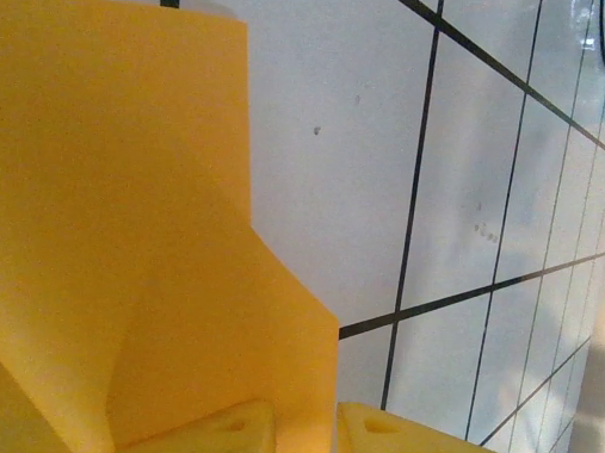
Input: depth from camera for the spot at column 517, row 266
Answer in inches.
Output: 10.7
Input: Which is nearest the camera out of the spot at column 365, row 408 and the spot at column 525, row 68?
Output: spot at column 365, row 408
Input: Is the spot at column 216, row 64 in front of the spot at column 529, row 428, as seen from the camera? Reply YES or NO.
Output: YES.
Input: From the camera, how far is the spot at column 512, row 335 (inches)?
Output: 11.3
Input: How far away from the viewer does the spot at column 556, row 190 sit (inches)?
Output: 12.2
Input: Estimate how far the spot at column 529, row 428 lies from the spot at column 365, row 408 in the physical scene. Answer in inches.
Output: 14.1
